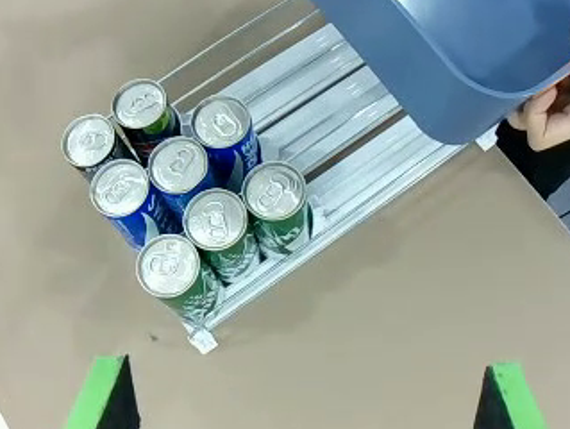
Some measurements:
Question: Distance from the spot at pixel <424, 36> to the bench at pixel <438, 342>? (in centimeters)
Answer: ~34.0 centimeters

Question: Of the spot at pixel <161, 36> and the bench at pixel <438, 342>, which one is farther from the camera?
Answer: the spot at pixel <161, 36>

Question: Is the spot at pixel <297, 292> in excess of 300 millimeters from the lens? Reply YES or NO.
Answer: YES

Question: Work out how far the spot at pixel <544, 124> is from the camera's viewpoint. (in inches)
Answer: ~16.4 inches

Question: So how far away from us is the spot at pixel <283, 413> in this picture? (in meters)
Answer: ~0.595 meters

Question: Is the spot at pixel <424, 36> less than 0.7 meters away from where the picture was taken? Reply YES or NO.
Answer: YES

